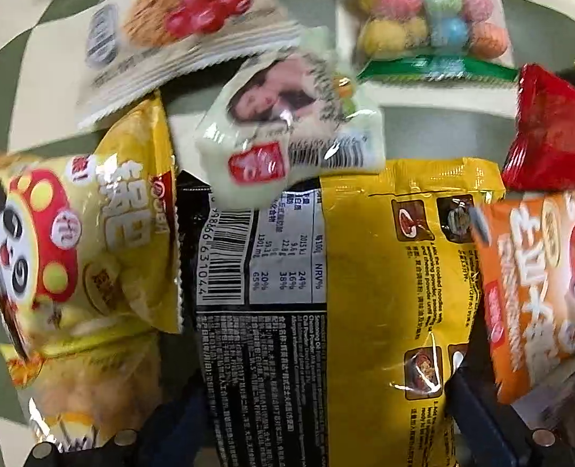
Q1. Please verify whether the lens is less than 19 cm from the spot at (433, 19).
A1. Yep

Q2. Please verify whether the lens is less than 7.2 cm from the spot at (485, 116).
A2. Nope

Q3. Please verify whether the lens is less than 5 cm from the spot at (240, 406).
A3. Nope

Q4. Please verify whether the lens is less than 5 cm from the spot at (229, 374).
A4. Nope

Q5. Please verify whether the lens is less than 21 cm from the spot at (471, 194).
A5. Yep

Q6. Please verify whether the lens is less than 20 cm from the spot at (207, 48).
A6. Yep

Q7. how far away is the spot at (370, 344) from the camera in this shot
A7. The distance between the lens and the spot at (370, 344) is 8.9 cm.

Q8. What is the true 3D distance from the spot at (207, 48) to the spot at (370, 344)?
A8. Straight-line distance, the spot at (207, 48) to the spot at (370, 344): 12.5 cm.

